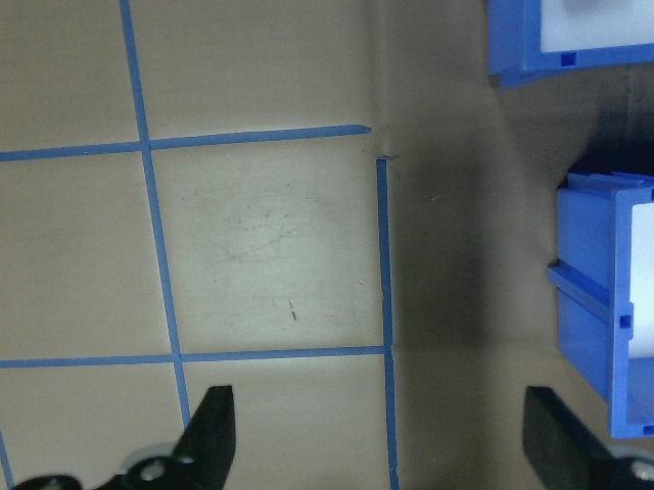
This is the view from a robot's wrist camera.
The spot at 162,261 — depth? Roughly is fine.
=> about 51 cm
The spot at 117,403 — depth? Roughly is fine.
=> about 55 cm
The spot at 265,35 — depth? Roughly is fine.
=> about 46 cm
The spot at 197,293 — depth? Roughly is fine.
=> about 52 cm
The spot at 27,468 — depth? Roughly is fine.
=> about 58 cm
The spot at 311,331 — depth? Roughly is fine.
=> about 52 cm
